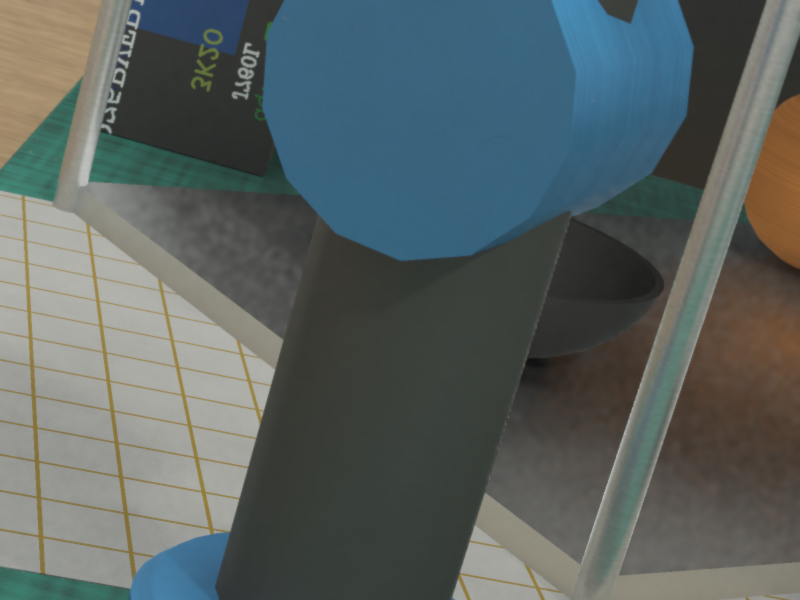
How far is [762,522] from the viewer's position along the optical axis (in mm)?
667

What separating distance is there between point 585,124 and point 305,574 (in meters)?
0.106

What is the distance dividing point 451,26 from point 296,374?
79 mm

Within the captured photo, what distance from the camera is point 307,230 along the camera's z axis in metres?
0.818

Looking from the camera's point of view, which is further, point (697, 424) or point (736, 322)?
point (736, 322)

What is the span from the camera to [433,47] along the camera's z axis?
1.337ft

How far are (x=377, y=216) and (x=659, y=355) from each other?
0.173m

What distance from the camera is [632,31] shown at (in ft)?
1.404

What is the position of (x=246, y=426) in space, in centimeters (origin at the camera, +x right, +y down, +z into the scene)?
(-4.3, 3.6, 65.5)

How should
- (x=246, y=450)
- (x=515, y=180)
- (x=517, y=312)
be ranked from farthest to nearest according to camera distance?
(x=246, y=450)
(x=517, y=312)
(x=515, y=180)

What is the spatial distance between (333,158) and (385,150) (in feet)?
0.035

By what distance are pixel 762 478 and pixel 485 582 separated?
5.42 inches

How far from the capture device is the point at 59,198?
31.27 inches

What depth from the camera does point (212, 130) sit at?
35.46 inches

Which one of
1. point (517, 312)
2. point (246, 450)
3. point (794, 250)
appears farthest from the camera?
point (794, 250)

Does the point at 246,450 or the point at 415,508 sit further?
the point at 246,450

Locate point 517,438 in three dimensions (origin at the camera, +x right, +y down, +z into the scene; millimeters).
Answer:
(34, 40, 677)

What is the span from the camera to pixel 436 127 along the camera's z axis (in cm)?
41.0

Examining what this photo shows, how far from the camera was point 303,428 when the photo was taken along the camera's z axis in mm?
444

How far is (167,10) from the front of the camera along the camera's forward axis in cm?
88.8

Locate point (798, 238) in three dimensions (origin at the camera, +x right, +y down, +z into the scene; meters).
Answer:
(0.159, -0.025, 0.930)
